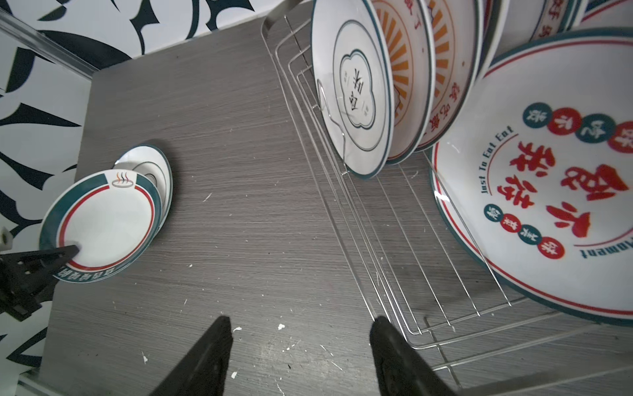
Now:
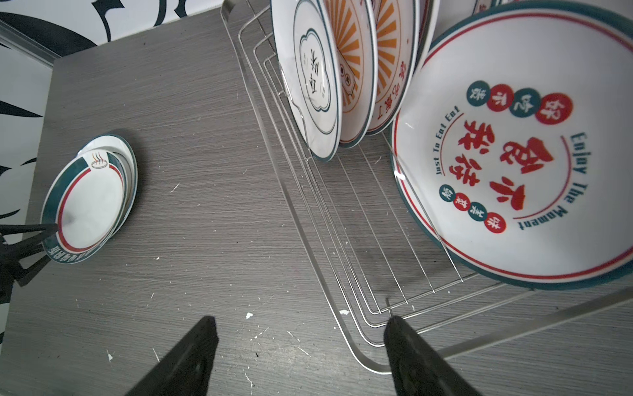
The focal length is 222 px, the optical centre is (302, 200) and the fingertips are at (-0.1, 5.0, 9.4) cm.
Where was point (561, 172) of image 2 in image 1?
out of view
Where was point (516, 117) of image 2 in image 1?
[583, 142]
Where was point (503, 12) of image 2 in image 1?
[573, 38]
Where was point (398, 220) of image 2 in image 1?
[438, 237]
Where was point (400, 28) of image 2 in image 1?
[454, 49]
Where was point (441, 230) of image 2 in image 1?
[485, 251]
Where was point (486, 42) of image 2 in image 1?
[551, 66]
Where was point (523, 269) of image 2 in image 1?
[586, 300]
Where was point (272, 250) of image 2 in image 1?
[304, 263]
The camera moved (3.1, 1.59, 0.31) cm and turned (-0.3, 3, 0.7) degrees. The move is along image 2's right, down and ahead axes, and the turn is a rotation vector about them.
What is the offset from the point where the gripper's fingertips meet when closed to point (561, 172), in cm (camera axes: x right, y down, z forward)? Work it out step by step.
Same point in image 1: out of view, so can't triangulate
Depth by eye ≈ 14.8 cm
Right of the camera ≈ 17.4 cm
Down from the camera ≈ -1.7 cm
From the fingertips = (right, down, depth) − fingertips = (17.4, -1.7, 14.8) − (-0.1, 5.0, 9.4) = (17.5, -6.7, 5.4) cm
Between the fingers? no
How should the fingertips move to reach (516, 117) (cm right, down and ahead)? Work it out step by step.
Same point in image 1: (583, 142)
Lens distortion: small
With the camera's turn undone = (583, 142) rotated by (0.3, -3, -0.7) degrees = (554, 141)
Shift in x = 554 − 516 = 38 px
Pixels from centre = 554 − 302 = 252 px
Depth = (focal length × move right − pixels from centre × move ahead) ÷ shift = (222 × 3.1 − 252 × 0.31) ÷ 38 = (688.2 − 78.12) ÷ 38 = 610.08 ÷ 38 = 16.1 cm
Right of the camera ≈ 15.6 cm
Down from the camera ≈ -5.7 cm
From the fingertips = (right, down, depth) − fingertips = (15.6, -5.7, 16.1) − (-0.1, 5.0, 9.4) = (15.7, -10.7, 6.7) cm
Between the fingers? no
